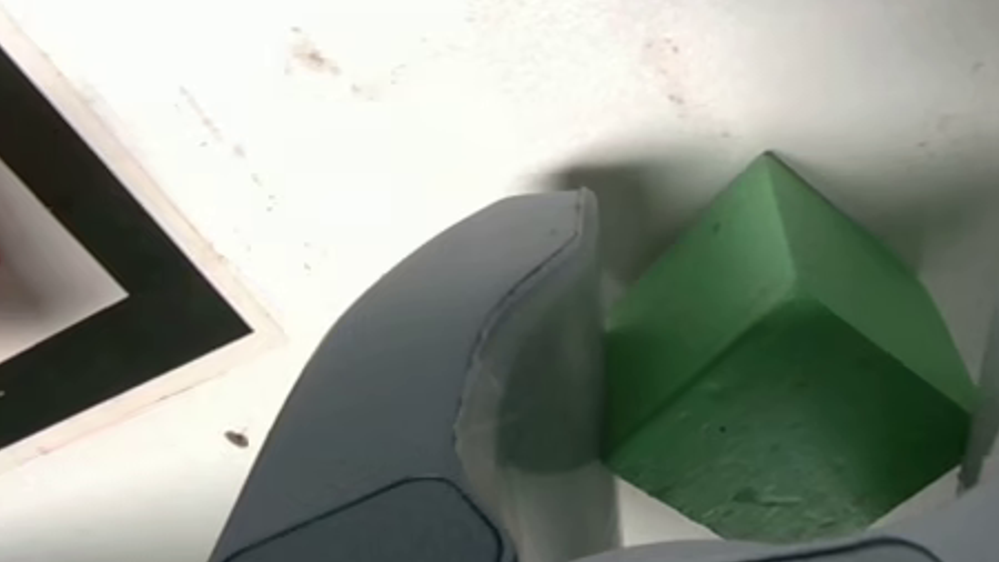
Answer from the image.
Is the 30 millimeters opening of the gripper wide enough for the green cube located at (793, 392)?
nope
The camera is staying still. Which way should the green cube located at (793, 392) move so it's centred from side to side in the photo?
left
